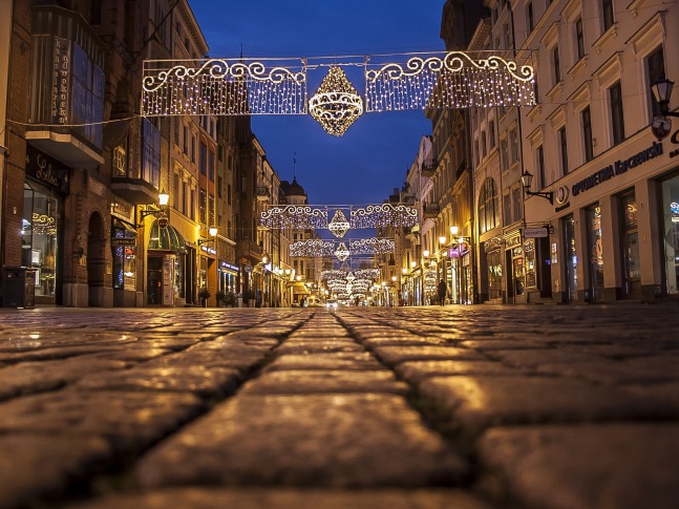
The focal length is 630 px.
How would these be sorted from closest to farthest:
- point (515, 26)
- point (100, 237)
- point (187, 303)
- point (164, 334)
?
point (164, 334) < point (100, 237) < point (515, 26) < point (187, 303)

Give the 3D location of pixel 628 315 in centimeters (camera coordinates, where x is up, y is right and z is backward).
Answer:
(-73, 346, -756)

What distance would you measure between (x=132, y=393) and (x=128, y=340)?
259 cm

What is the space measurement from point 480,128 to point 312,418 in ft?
108

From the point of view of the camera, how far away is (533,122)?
78.6ft

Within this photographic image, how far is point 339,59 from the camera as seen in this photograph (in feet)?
51.1

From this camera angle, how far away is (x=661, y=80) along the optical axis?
12.4 m

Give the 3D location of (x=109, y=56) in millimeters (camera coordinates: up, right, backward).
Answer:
(6950, -8054, -21796)

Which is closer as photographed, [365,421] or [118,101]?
[365,421]

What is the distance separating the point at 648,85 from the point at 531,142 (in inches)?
351

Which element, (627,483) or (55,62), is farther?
(55,62)

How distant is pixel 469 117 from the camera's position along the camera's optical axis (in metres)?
34.5

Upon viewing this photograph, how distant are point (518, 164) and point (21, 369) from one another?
82.9ft

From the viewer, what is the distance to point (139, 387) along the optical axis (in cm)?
176

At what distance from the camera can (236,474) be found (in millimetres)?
866

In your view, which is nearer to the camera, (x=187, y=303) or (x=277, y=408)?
(x=277, y=408)

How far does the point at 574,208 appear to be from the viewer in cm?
1976

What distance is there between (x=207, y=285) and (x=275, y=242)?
2880 cm

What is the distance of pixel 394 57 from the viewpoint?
15.5 m

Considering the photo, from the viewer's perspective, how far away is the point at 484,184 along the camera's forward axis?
104ft

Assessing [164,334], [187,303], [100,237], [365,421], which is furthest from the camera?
[187,303]

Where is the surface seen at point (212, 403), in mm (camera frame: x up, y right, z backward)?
(-384, -327, -1606)

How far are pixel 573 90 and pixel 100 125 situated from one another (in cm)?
1496
